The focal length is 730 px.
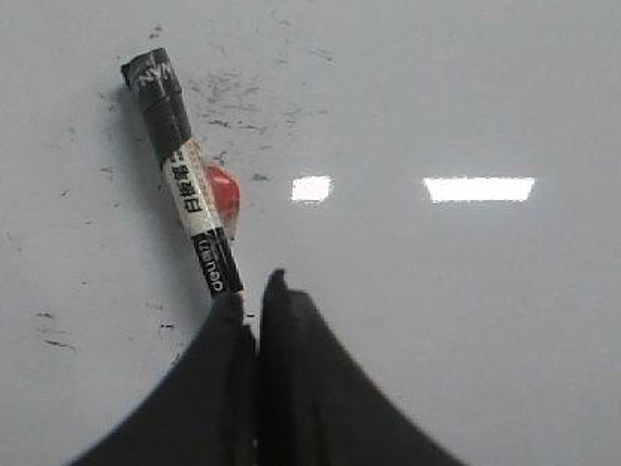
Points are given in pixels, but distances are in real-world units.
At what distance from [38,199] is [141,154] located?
0.05 metres

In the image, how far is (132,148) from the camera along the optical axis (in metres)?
0.32

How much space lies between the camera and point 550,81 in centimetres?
34.1

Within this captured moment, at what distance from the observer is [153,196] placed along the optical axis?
1.060ft

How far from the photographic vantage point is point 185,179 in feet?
0.98

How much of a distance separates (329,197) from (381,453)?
0.26 m

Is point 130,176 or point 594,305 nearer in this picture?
point 130,176

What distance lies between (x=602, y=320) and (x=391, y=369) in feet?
0.32

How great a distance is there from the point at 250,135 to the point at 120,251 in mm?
78

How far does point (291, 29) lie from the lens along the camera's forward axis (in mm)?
329

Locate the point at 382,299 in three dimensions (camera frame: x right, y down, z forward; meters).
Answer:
(0.032, 0.029, 0.334)

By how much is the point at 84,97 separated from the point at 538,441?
0.25m

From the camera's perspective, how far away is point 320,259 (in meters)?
0.33

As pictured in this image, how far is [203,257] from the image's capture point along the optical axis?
0.30m

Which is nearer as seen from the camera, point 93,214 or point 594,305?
point 93,214

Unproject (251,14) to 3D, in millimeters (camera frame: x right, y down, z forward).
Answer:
(-27, -100, 327)

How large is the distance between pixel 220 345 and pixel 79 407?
237mm

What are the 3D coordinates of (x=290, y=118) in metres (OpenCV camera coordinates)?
(-0.009, -0.052, 0.329)

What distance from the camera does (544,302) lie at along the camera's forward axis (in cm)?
34.1

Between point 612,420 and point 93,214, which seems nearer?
point 93,214

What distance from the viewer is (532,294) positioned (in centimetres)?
34.0
